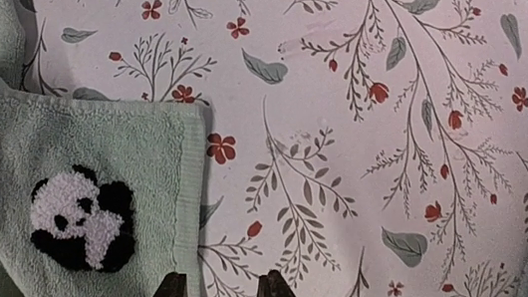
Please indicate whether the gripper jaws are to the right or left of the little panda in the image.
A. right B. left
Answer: A
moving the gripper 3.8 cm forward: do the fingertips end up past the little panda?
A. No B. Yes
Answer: A
